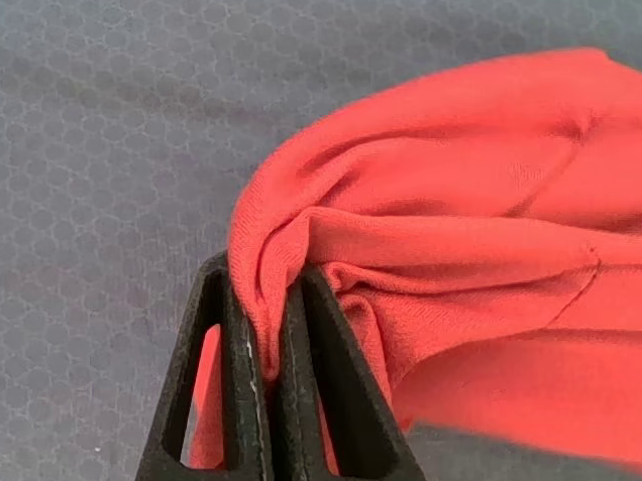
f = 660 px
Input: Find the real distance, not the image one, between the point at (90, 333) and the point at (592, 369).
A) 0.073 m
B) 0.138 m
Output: B)
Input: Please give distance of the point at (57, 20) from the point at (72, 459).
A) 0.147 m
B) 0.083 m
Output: A)
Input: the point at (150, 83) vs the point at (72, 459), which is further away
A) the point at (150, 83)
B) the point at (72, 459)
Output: A)
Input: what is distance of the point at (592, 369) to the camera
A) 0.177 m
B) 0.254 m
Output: A)
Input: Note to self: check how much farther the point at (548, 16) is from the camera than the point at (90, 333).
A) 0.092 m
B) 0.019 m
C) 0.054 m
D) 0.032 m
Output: D)
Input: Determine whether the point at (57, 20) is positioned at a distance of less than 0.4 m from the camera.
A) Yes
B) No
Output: A)
